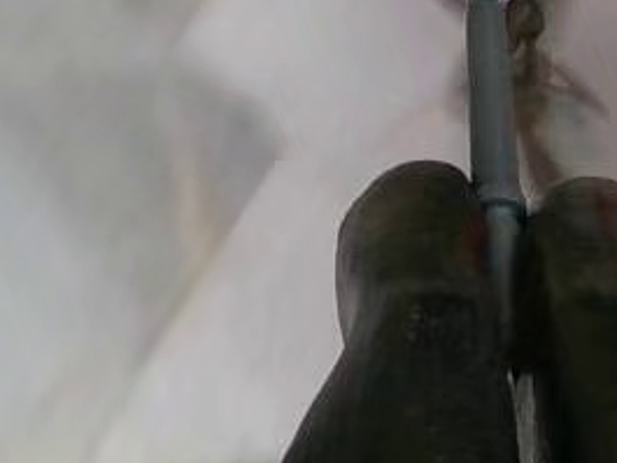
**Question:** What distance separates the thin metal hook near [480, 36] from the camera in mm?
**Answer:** 120 millimetres

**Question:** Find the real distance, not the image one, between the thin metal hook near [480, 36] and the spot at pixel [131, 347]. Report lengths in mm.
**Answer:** 630 millimetres

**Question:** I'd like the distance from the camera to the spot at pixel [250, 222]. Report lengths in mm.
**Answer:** 725 millimetres

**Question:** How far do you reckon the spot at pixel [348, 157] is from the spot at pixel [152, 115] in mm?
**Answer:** 161 millimetres

